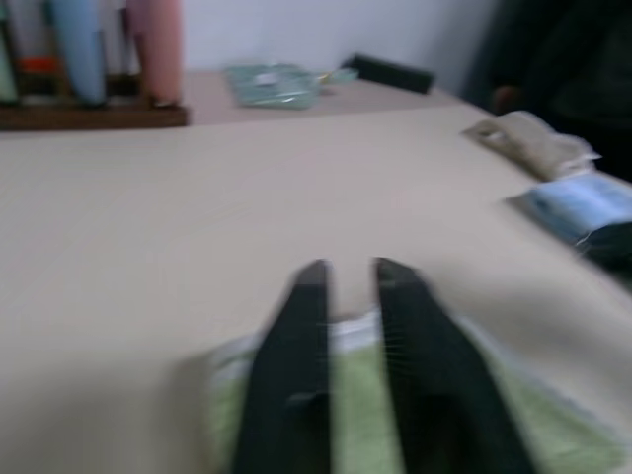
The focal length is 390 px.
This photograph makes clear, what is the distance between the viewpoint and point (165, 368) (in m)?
0.20

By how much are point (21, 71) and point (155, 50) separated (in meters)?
0.13

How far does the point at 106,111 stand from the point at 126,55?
0.07 metres

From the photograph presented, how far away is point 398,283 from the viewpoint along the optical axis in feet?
0.26

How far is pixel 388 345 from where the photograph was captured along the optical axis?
74mm

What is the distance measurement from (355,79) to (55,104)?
0.53 metres

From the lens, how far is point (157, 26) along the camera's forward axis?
1.187 feet

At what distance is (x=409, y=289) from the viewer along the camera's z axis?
79 millimetres

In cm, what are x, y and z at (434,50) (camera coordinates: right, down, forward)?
(27.1, -42.9, 88.1)

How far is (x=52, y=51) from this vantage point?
1.163ft

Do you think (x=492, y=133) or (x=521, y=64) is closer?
(x=492, y=133)

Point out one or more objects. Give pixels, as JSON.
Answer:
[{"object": "towel", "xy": [347, 405]}]

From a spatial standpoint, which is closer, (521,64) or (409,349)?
(409,349)

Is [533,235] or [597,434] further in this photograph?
[533,235]

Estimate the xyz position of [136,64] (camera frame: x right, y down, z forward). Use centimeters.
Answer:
(-20.1, -19.5, 43.2)

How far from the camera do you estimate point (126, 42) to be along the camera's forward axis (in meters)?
0.41

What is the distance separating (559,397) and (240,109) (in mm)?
466

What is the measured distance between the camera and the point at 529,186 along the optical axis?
524 mm
